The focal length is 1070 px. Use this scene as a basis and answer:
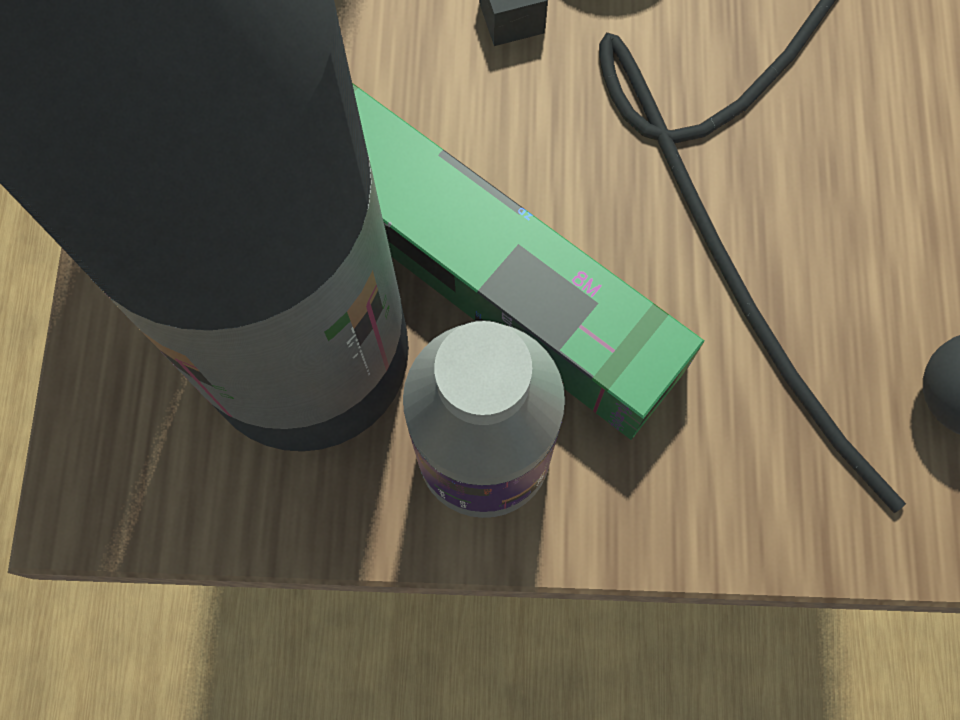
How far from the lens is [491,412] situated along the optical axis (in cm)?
32.2

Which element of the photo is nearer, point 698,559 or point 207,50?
point 207,50

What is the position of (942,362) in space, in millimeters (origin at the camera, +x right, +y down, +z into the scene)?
(182, 1, 419)

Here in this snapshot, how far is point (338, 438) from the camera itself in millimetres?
433

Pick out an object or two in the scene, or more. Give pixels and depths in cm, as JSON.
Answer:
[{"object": "box", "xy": [522, 274], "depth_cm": 42.3}]

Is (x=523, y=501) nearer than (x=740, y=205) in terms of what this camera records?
Yes

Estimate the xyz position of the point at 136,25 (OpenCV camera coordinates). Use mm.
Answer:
(-63, -61, 194)

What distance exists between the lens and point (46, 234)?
1.450 meters

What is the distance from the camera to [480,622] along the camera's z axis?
4.244ft

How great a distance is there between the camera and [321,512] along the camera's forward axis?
17.07 inches

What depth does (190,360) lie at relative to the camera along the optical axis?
327 mm

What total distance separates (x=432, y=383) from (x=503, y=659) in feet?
3.285

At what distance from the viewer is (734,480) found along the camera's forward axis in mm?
436

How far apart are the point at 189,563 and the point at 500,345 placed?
0.591ft

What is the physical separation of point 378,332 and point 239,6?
0.575 ft

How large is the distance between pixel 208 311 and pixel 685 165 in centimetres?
26.9

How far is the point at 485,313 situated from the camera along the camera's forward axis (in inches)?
17.22

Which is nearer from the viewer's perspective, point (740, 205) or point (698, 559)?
point (698, 559)
